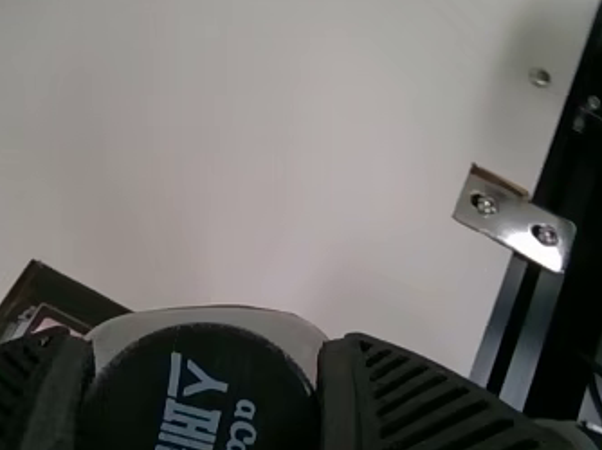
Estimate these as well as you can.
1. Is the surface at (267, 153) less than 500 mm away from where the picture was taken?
yep
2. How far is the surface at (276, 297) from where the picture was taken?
347 mm
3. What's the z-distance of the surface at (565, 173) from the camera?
427 mm
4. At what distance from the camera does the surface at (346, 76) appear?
403 mm
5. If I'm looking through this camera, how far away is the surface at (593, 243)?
416 mm
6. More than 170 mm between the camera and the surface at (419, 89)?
yep
